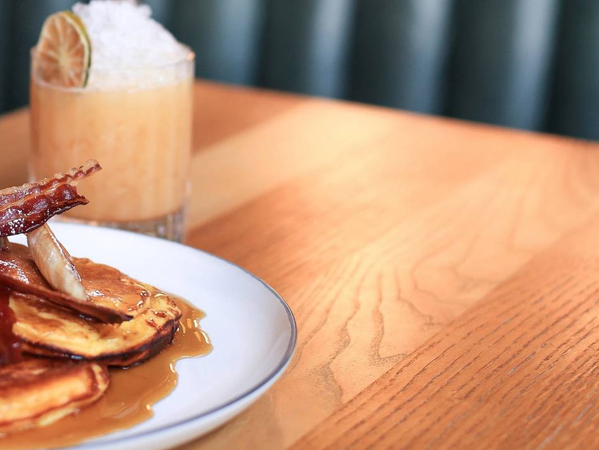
The clear drinking glass appears at a camera distance of 84 centimetres.
From the lens, the lime slice garnish is about 82 centimetres away.
Measured from the camera, the surface at (53, 72) is 83 centimetres away.
